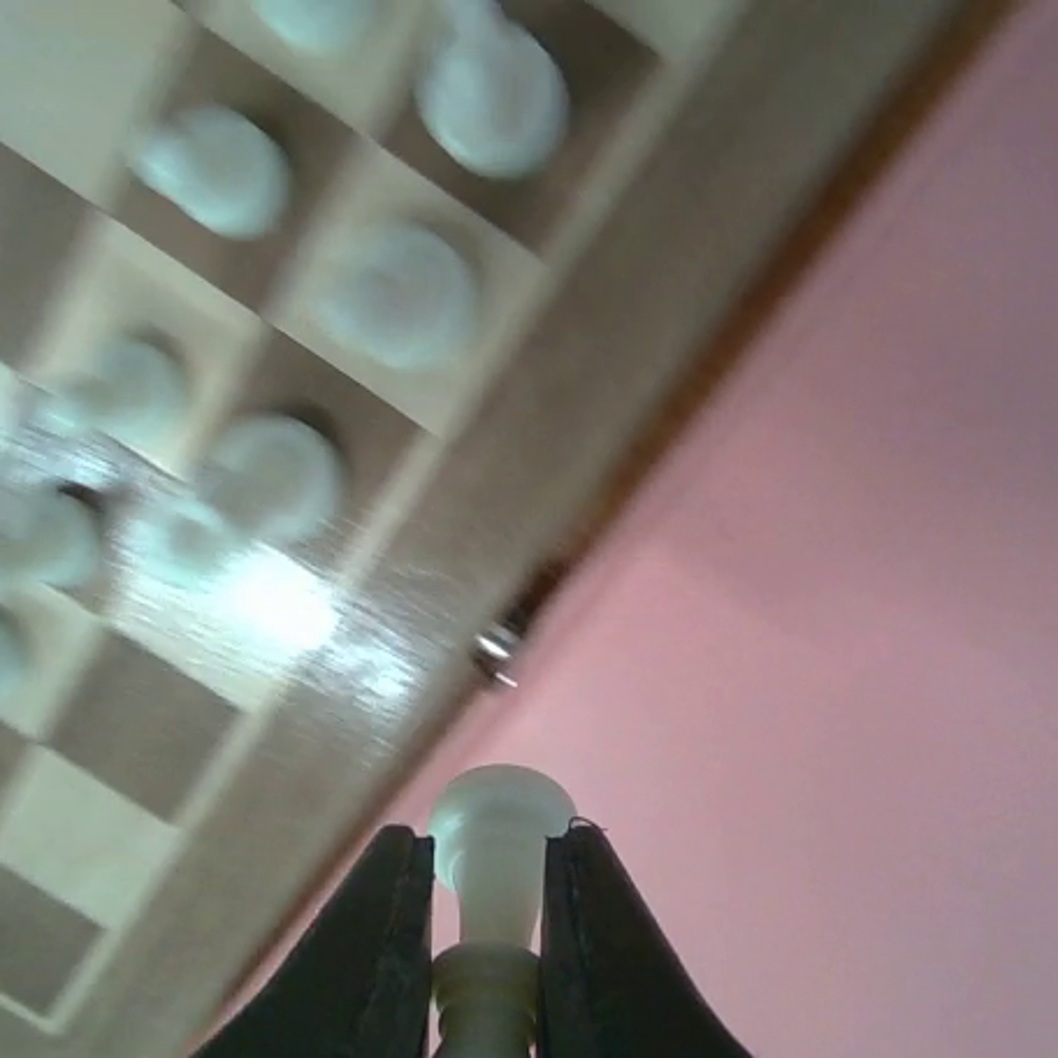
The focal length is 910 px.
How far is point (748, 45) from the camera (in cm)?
11.9
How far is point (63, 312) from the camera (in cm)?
14.2
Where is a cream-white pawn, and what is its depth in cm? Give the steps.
Pixel: (207, 161)
Endpoints: (187, 215), (254, 123)
Apparent size = sqrt((254 - 187)^2 + (215 - 123)^2) = 114 px
True size ≈ 1.6 cm
Distance = focal length * true size / apparent size = 910 * 1.6 / 114 = 12.8 cm
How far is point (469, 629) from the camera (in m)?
0.151
